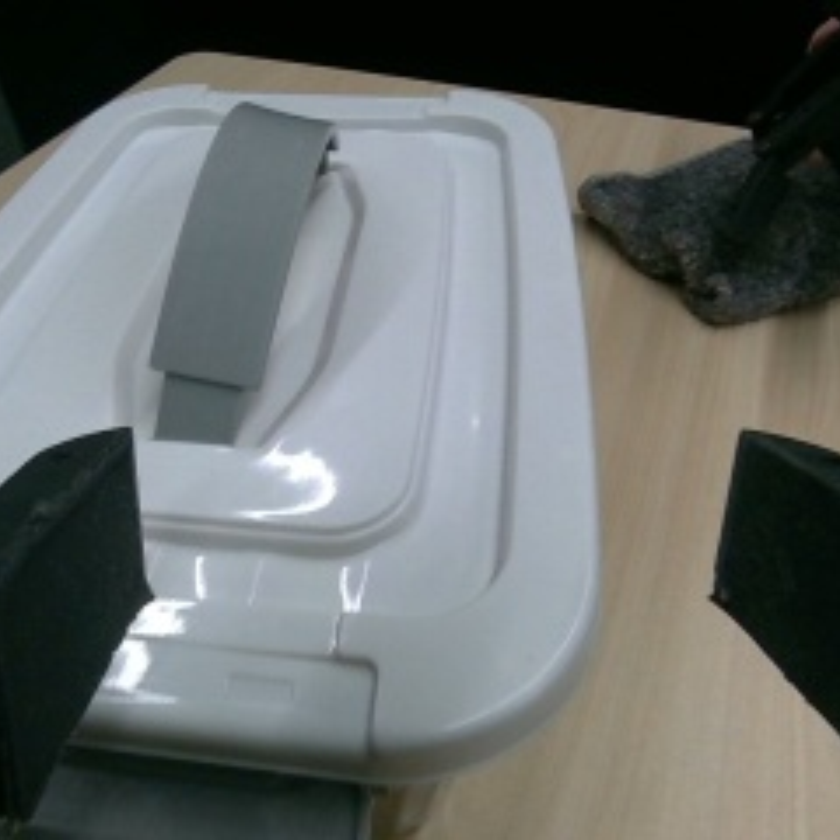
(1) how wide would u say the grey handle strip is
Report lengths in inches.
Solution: 1.0
